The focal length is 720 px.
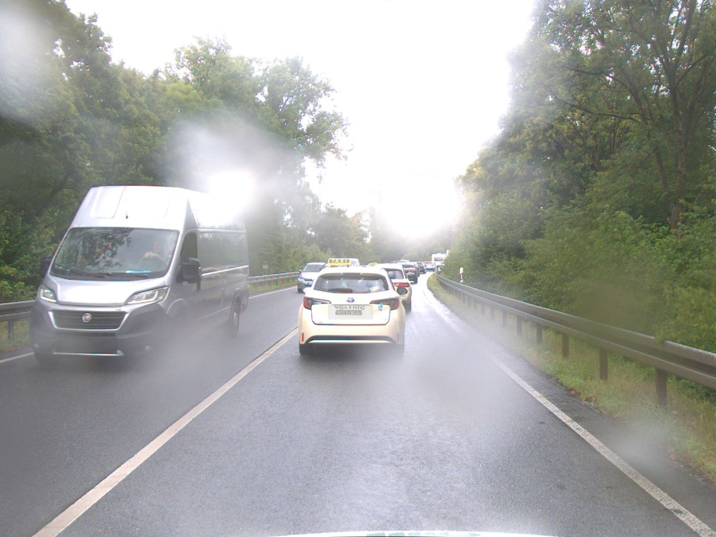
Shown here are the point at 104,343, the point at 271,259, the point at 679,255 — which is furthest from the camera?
the point at 271,259

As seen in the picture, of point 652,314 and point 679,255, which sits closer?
point 652,314

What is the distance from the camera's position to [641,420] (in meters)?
6.58

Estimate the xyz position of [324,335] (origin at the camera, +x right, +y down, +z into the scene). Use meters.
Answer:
(-0.52, 0.98, 11.09)

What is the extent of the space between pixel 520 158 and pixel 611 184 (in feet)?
23.2

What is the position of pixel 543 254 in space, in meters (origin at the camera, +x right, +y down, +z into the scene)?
(5.40, -0.39, 20.85)

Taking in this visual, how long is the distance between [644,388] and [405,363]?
3591 millimetres

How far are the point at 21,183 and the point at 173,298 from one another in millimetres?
14774

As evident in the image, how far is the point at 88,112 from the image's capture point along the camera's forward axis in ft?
72.8

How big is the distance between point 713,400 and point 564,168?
22.4 metres

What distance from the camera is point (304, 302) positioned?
11.8 m

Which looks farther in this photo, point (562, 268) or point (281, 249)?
point (281, 249)

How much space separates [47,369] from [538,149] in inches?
972

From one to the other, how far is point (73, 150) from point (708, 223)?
16.1 m

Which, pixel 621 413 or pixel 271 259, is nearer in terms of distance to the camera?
pixel 621 413

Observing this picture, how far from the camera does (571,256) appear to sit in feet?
62.8

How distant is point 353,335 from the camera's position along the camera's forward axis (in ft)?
36.2

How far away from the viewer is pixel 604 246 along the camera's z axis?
1517 cm

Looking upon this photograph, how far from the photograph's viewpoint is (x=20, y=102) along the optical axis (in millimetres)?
17738

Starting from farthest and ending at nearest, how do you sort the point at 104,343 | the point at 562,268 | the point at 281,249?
the point at 281,249 → the point at 562,268 → the point at 104,343

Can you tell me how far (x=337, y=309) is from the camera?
440 inches

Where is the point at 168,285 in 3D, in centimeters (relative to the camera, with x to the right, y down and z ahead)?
(-291, 24, 1122)

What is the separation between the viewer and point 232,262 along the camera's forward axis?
14.3 m
